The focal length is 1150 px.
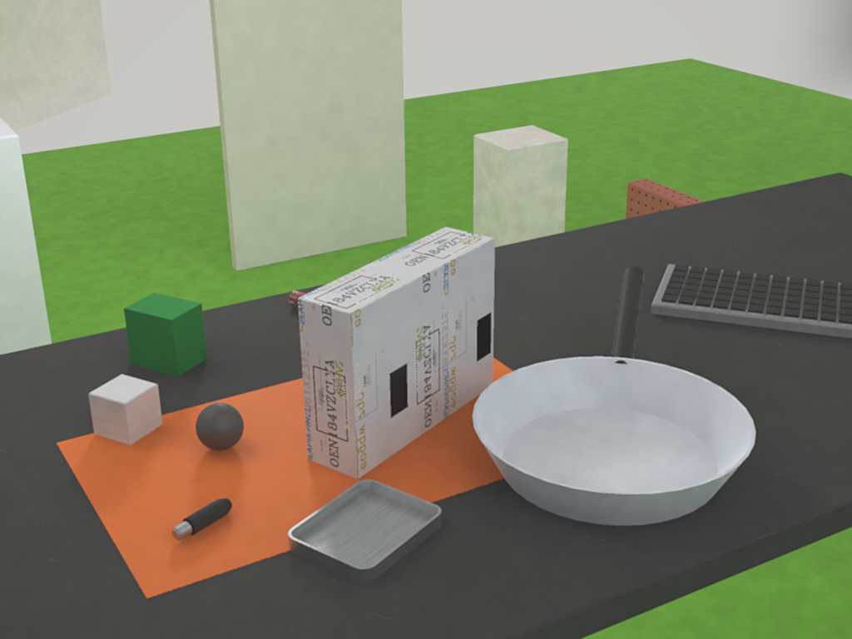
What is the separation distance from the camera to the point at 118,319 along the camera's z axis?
11.783 feet

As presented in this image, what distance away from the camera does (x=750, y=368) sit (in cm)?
117.5

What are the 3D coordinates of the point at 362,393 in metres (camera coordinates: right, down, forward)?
(-0.053, 0.062, 0.964)

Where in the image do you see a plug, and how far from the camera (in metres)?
[202, 518], 0.916 metres

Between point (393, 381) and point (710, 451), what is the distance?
287 mm

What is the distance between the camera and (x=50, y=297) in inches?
147.87

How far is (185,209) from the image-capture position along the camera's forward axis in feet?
14.952

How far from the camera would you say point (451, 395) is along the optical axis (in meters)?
1.083

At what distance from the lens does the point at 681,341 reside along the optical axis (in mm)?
1234

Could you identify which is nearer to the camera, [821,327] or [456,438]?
[456,438]

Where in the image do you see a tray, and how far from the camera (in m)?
(364,530), 0.915 m

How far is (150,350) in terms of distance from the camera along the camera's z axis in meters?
1.179

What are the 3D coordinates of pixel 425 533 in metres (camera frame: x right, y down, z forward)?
(0.000, 0.169, 0.906)

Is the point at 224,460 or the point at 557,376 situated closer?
the point at 224,460

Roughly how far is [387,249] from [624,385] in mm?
3068

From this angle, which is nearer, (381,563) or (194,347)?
(381,563)

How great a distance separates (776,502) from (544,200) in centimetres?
245.1

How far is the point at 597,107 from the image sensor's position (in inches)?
235.39

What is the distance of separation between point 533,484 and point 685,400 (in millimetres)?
217
